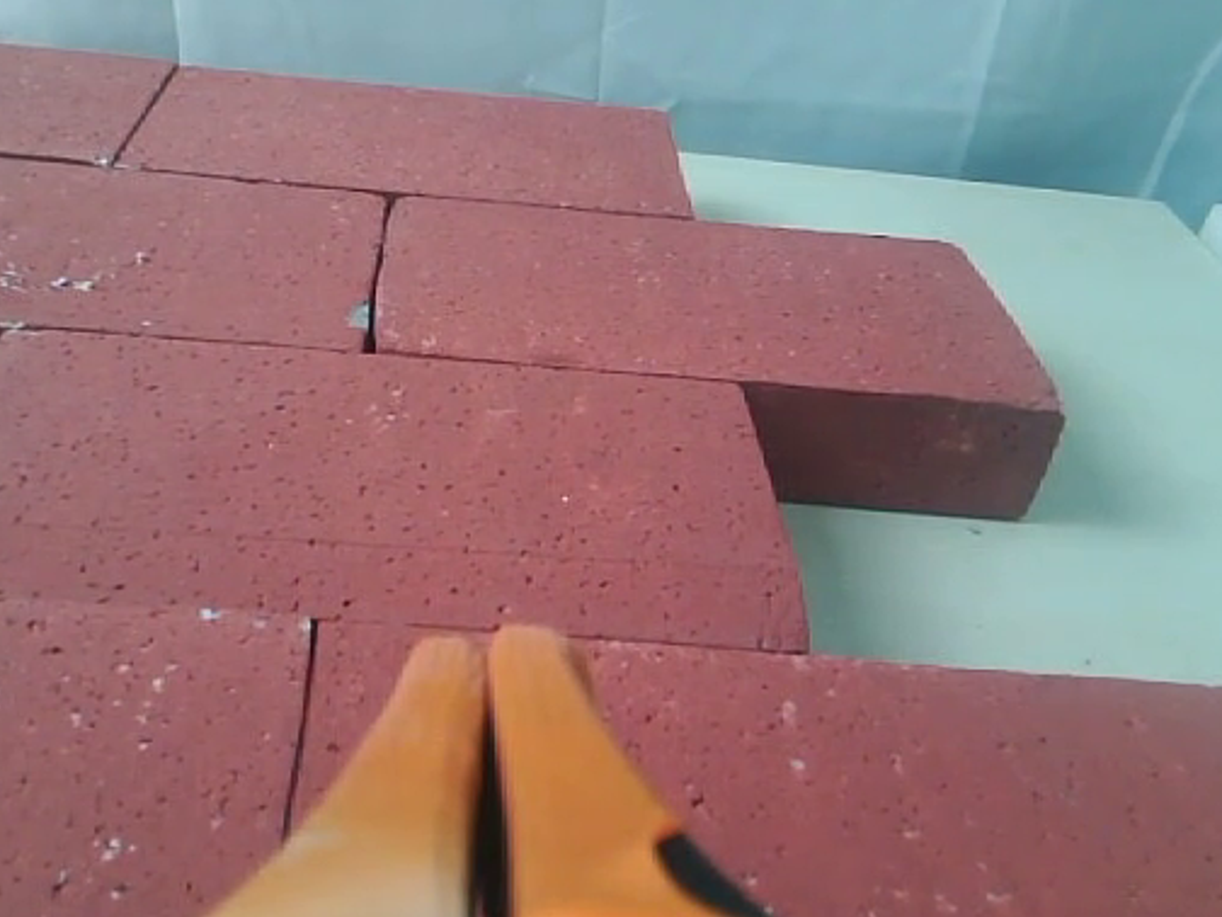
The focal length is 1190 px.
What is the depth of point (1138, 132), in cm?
66.6
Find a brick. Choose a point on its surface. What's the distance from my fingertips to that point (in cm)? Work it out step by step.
Where the fingertips would meet: pixel (492, 721), depth ~ 12.0 cm
Brick: pixel (898, 389), depth ~ 40.3 cm
Forward = object depth - fingertip depth = 40.3 - 12.0 = 28.3 cm
Right of the fingertips ~ 13.5 cm
Down from the fingertips ~ -3.7 cm
Distance = sqrt(forward**2 + right**2 + down**2) = sqrt(28.3**2 + 13.5**2 + (-3.7)**2) = 31.6 cm
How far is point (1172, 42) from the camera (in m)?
0.637
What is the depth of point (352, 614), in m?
0.297
